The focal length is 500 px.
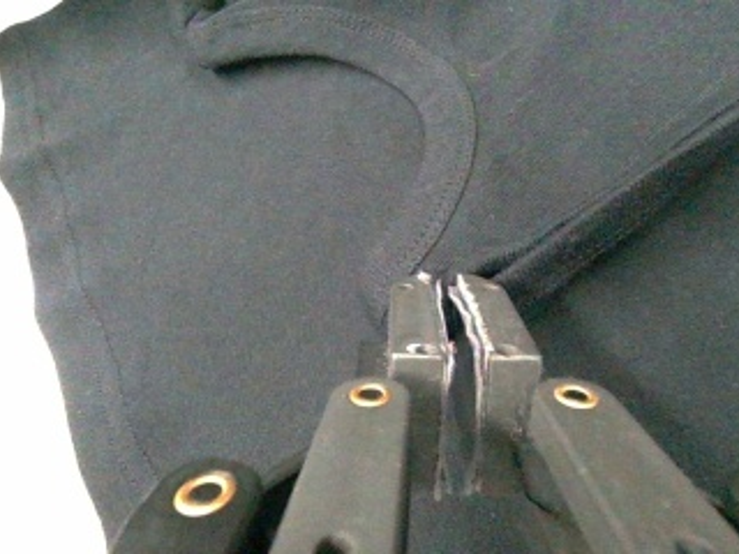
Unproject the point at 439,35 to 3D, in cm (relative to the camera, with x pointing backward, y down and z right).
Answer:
(-16.7, -8.1, 2.4)

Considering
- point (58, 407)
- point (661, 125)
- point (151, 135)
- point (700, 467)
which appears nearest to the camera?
point (700, 467)

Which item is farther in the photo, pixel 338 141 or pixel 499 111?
pixel 338 141

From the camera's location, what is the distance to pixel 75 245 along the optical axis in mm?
188

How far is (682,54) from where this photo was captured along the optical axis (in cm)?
11.7

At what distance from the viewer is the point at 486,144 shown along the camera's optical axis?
0.135 m

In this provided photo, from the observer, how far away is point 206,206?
176 millimetres

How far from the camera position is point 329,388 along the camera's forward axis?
11.7cm

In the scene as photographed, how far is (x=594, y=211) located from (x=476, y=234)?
0.027 meters

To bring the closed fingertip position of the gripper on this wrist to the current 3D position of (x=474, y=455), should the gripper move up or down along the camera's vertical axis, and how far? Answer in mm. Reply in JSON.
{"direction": "down", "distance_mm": 23}

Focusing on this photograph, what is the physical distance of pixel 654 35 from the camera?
12.6 cm

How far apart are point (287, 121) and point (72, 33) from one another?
0.148 metres

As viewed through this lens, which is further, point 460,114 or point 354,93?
point 354,93

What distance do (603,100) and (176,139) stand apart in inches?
5.95

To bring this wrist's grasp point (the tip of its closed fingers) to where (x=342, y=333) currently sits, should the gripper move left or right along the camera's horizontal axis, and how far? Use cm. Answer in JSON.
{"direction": "left", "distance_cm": 2.0}

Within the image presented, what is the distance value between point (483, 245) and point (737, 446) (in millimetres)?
61

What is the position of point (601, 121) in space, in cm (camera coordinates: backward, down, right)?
(-12.1, -3.9, 5.7)

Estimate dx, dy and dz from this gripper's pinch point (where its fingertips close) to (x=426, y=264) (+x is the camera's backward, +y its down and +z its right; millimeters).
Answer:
(-10, -10, 0)

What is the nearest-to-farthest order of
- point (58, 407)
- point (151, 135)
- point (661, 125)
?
point (661, 125) → point (58, 407) → point (151, 135)

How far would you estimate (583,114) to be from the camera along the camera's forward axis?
12.5 cm

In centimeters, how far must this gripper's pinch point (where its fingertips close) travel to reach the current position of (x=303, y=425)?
4.0

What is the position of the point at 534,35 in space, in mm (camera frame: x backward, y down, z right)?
(-150, -74, 50)

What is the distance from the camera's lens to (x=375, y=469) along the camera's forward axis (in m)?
0.056

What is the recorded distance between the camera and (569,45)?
0.460ft

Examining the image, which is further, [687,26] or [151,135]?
[151,135]

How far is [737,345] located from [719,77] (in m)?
0.059

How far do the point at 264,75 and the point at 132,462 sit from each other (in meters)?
0.140
